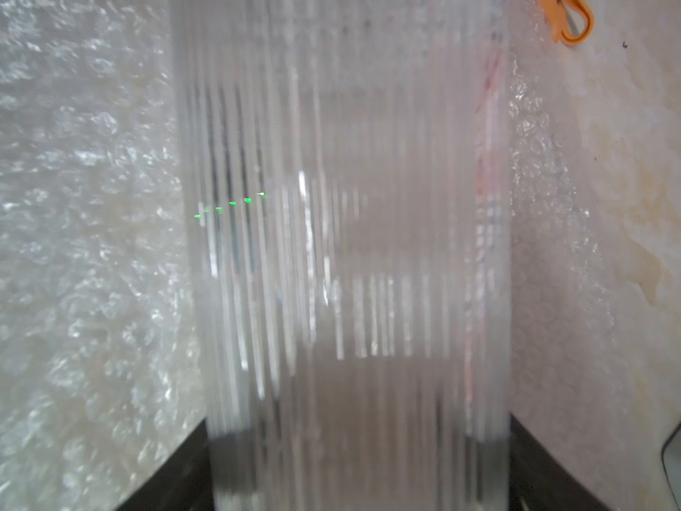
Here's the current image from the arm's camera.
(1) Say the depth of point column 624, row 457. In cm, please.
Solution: 16.2 cm
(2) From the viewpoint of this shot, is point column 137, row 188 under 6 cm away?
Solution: nope
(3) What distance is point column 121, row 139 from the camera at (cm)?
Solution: 11.0 cm
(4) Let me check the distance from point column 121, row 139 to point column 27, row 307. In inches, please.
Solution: 2.4 in
